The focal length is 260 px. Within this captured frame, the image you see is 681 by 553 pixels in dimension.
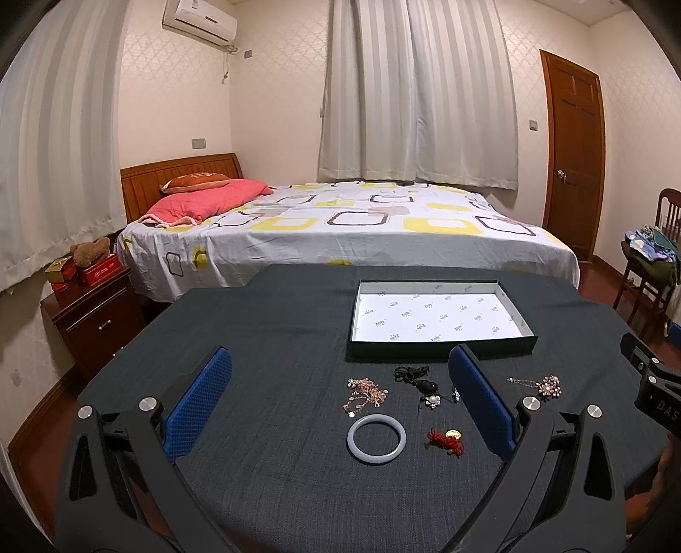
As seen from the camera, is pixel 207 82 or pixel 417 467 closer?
pixel 417 467

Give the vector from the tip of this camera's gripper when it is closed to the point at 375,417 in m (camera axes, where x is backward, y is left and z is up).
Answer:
(-0.160, -0.043, -0.143)

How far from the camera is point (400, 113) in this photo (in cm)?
172.0

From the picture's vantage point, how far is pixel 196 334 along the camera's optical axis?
461mm

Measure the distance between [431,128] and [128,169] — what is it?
2.11 metres

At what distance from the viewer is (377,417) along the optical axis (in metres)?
0.29

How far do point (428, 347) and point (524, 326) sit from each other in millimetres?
209

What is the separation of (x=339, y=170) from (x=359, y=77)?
0.83 m

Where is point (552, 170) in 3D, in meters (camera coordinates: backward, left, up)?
(-1.623, -1.882, 0.931)

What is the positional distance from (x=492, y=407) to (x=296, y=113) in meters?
2.40

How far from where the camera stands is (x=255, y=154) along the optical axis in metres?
2.15

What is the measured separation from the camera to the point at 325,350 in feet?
1.38

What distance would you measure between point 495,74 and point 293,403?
2.47 meters

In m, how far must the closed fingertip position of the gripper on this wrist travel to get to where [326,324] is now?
0.36

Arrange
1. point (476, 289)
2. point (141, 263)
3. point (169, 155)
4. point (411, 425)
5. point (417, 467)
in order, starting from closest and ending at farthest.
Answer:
point (417, 467) < point (411, 425) < point (476, 289) < point (141, 263) < point (169, 155)

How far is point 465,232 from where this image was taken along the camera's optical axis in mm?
736

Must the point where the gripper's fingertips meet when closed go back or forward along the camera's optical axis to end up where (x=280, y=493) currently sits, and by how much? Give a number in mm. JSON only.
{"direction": "forward", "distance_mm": 71}

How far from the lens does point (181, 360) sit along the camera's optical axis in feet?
1.28

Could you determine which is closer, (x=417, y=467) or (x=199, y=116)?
(x=417, y=467)

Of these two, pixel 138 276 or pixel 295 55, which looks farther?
pixel 295 55

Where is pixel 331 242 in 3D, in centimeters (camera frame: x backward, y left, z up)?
(-80.9, 2.8, 10.1)

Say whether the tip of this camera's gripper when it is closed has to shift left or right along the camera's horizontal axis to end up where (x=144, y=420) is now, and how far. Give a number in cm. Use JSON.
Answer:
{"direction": "left", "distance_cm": 5.9}

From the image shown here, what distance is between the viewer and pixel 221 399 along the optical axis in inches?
12.63

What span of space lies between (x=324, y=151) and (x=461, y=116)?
3.781ft

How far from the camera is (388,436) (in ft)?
0.88

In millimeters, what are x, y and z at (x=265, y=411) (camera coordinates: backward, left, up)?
(-308, 101, -183)

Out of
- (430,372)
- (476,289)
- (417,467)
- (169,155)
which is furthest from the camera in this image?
(169,155)
